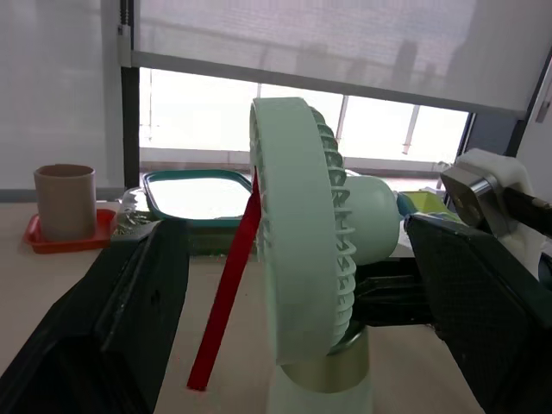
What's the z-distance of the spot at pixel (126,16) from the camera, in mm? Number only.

624

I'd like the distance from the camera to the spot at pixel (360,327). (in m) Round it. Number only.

0.21

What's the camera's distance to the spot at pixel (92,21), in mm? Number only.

612

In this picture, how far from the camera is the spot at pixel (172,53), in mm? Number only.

702

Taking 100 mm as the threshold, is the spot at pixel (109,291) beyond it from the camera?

no

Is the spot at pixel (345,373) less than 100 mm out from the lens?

no

